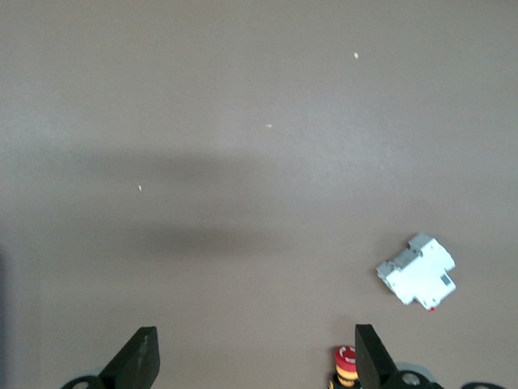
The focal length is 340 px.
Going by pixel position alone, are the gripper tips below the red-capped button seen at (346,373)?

No

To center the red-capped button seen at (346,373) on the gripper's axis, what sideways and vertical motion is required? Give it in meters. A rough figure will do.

Right 0.10 m; down 0.17 m

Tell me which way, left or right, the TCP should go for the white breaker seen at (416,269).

Right

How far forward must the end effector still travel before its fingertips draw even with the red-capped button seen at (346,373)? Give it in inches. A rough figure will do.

Approx. 9 in

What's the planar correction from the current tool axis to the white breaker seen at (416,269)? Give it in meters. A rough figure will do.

Right 0.17 m; down 0.04 m

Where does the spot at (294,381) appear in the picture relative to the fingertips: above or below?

Below

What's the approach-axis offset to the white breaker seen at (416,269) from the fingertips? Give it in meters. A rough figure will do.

Approx. 0.22 m

